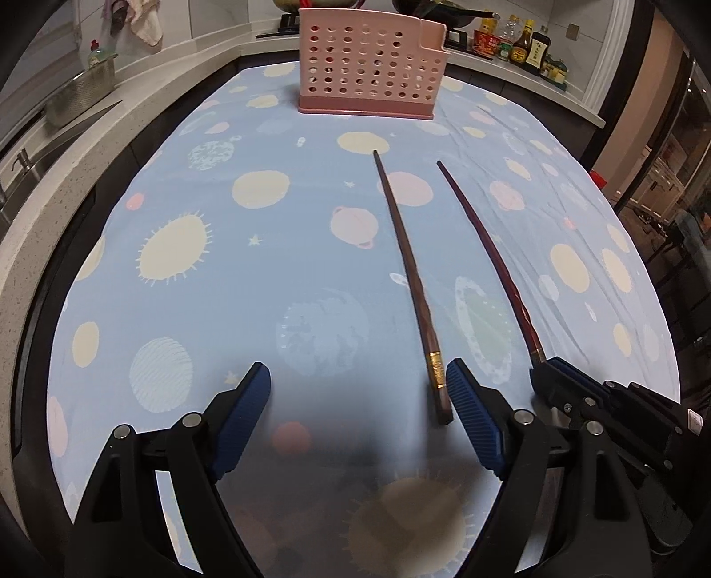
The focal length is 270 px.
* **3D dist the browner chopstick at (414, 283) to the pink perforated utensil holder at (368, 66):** 26.8 centimetres.
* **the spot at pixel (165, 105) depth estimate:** 27.8 centimetres.
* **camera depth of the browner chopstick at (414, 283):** 16.8 centimetres.
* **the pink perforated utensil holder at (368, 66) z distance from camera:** 24.3 centimetres.
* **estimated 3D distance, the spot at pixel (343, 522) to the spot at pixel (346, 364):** 8.5 centimetres.
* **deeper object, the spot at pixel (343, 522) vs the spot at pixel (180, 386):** The spot at pixel (180, 386).
